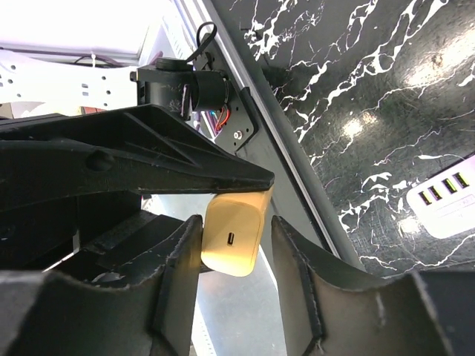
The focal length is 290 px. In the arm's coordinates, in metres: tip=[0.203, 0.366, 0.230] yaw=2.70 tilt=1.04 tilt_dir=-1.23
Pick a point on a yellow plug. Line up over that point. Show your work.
Yellow plug: pixel (234, 219)
Where the gripper would land: (236, 219)
Offset right in the picture ≈ 0.012 m
Offset up in the picture ≈ 0.006 m
Picture right, in the arm's axes = (cos(yaw), sin(yaw)) = (cos(2.70), sin(2.70)) = (-0.904, 0.427)
Picture up, in the arm's axes = (-sin(yaw), cos(yaw)) = (-0.427, -0.904)
Move = offset right * picture right + offset up * picture up = 0.012 * (-0.904, 0.427) + 0.006 * (-0.427, -0.904) = (-0.013, 0.000) m
New position = tip + move = (0.203, 0.366) + (-0.013, 0.000) = (0.190, 0.366) m
Length of the move = sqrt((-0.013)^2 + 0.000^2) = 0.013 m
Lined up before the move (within 0.02 m)? 0.013 < 0.02, so yes
